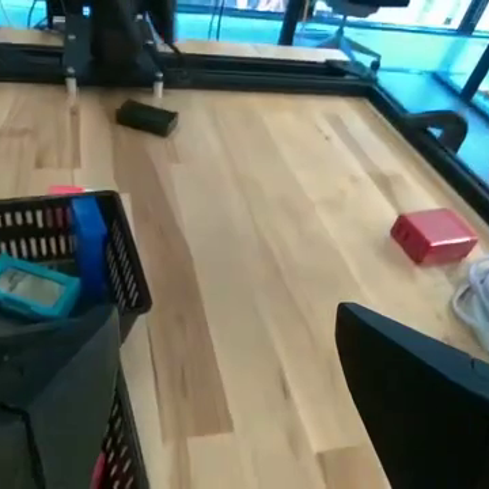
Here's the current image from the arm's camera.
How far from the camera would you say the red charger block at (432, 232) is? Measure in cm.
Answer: 38.0
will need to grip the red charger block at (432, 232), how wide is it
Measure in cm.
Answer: 6.4
